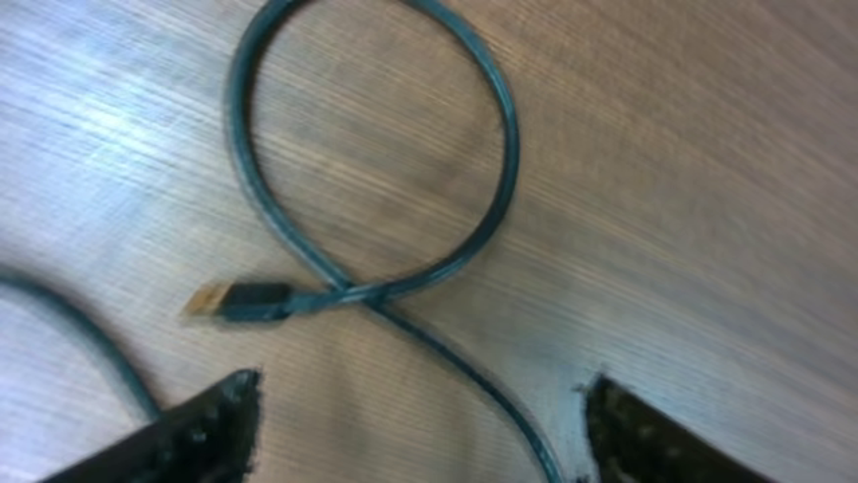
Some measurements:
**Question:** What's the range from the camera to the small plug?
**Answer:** 5.1 inches.

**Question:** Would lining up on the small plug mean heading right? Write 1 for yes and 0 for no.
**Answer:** 0

